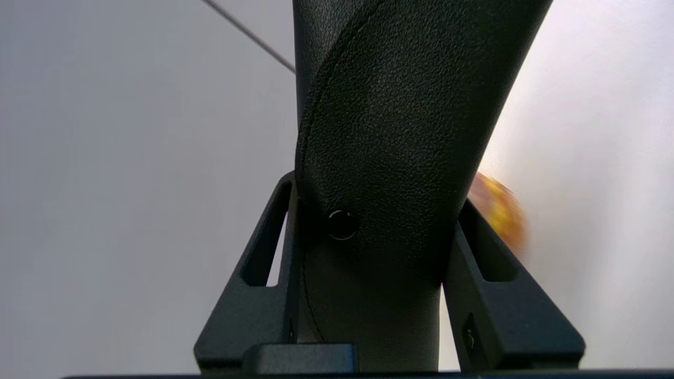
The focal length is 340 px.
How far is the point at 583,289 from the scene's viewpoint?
217 mm

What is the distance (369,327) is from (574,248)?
0.190 metres

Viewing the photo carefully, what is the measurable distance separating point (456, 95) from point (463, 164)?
17mm

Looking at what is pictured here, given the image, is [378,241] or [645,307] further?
[645,307]

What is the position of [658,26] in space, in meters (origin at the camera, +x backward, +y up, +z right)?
(-0.233, 0.116, 0.218)

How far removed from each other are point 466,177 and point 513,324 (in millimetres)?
35

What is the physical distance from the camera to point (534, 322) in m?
0.065

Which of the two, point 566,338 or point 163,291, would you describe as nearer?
point 566,338

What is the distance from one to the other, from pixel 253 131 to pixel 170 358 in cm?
22.6

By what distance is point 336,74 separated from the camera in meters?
0.072

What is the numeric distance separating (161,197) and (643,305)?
1.173ft

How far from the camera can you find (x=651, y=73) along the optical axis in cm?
22.8

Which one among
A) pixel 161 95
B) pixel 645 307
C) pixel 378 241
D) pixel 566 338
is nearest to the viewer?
pixel 566 338

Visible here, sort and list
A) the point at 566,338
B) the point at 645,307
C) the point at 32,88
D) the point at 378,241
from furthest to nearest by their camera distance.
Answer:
the point at 32,88 → the point at 645,307 → the point at 378,241 → the point at 566,338

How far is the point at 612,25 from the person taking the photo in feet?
0.822

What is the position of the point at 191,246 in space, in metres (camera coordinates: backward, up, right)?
(-0.311, -0.048, -0.138)

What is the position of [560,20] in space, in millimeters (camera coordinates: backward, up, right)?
(-274, 142, 178)

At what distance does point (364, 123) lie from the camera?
7.6cm

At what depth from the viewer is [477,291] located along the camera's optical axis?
7.3 centimetres

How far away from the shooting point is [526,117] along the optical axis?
0.268 meters

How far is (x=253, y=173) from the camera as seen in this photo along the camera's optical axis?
14.03 inches

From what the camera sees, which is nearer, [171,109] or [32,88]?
[32,88]

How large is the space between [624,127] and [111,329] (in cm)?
40.6
